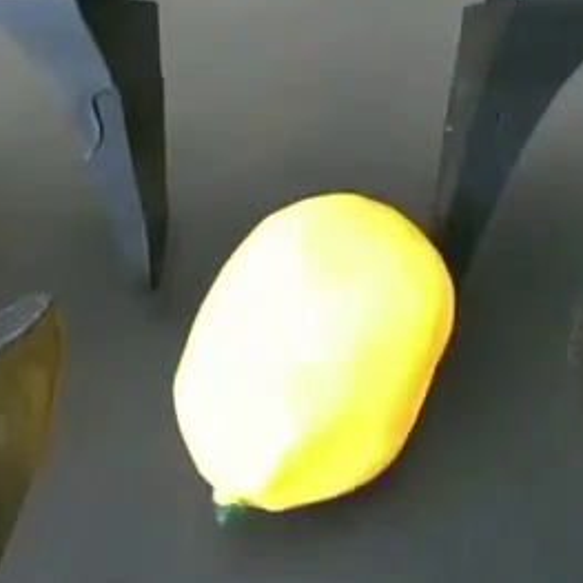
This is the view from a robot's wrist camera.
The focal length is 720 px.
Tell me how wide the yellow fruit at [320, 335] is. (in cm) -> That'd be about 4.5 centimetres.
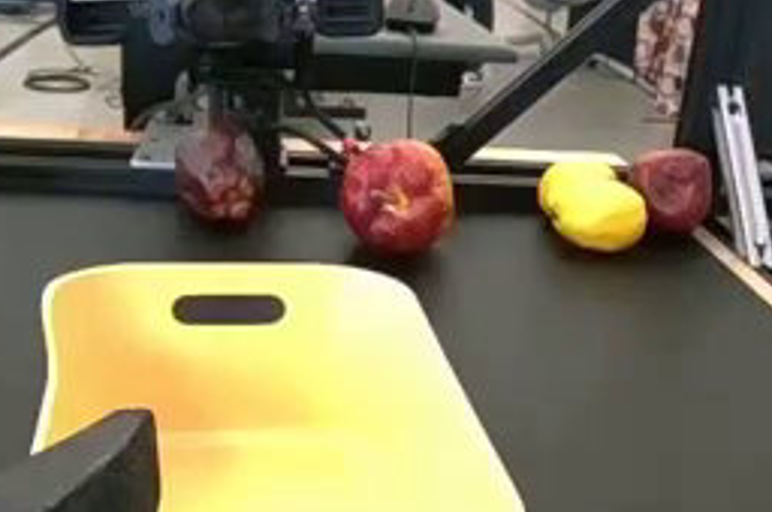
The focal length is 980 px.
Tell me how wide the dark red fruit at [221, 167] is. (in cm) -> That'd be about 5.9 centimetres.
